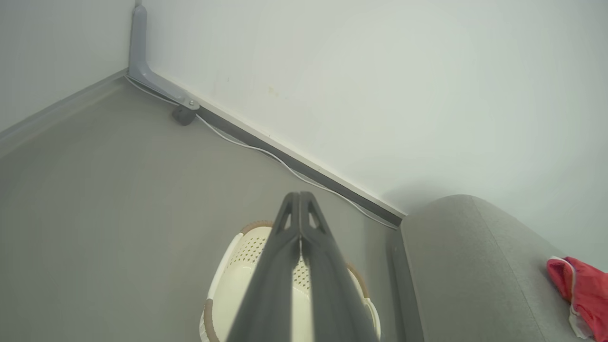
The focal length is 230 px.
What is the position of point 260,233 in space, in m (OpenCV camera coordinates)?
(-0.082, 0.134, 0.450)

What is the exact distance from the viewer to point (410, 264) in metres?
0.63

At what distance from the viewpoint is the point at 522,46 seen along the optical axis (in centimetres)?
48.5

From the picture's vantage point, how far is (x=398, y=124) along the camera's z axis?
2.172 feet

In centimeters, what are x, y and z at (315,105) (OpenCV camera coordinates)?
(3.7, -17.0, 67.1)

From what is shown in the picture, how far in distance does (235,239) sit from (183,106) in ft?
1.57

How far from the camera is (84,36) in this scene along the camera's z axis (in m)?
0.44

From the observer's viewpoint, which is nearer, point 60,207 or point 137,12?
point 60,207

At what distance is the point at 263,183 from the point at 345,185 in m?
0.30

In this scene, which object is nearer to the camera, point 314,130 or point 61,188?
point 61,188

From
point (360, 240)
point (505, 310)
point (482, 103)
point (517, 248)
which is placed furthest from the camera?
point (360, 240)

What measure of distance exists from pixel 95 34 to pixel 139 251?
455 millimetres

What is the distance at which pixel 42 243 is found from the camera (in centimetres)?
37.3

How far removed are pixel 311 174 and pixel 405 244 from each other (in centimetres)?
36.7

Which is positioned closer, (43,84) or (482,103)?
(43,84)

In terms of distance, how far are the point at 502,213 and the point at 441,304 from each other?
30.8 centimetres

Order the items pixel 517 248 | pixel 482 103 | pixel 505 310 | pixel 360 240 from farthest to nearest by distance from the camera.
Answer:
1. pixel 360 240
2. pixel 482 103
3. pixel 517 248
4. pixel 505 310

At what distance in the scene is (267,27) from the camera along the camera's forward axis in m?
0.56

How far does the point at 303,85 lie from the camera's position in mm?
636

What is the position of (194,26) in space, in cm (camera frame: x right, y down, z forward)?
(-27.2, -34.8, 57.9)

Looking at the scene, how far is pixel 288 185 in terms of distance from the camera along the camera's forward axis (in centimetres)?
75.6

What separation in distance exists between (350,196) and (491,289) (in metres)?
0.49

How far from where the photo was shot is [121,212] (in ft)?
1.53
